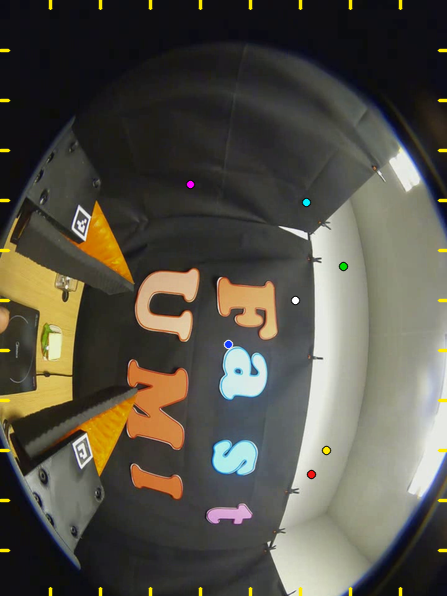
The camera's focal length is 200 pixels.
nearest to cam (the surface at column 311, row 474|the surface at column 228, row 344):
The surface at column 228, row 344
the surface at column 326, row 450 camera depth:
1091 millimeters
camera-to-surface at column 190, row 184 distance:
734 millimeters
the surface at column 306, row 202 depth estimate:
772 millimeters
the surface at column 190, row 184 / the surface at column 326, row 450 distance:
2111 millimeters
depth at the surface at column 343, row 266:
1377 millimeters
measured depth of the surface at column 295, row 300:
939 millimeters
